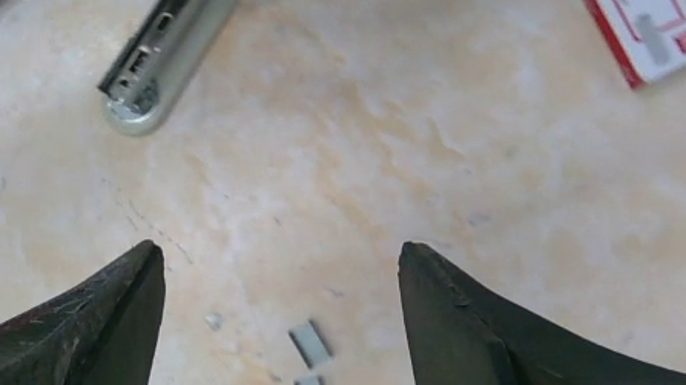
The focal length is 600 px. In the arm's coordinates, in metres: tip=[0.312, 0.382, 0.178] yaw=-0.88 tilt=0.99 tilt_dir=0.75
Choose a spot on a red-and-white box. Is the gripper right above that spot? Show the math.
Red-and-white box: at (654, 32)
Where the gripper would land: (318, 248)
Gap right in the picture ≈ 0.164 m
Gap up in the picture ≈ 0.106 m
Picture right, in the arm's axes = (cos(yaw), sin(yaw)) = (cos(-0.88), sin(-0.88)) = (0.637, -0.771)
Picture up, in the arm's axes = (-sin(yaw), cos(yaw)) = (0.771, 0.637)
Move = gap right × picture right + gap up × picture up = 0.164 × (0.637, -0.771) + 0.106 × (0.771, 0.637) = (0.186, -0.059) m
New position = tip + move = (0.312, 0.382) + (0.186, -0.059) = (0.498, 0.323) m
Distance to move = √(0.186² + (-0.059)²) = 0.195 m
Lined up (within 0.02 m)? 0.195 ≥ 0.02, so no
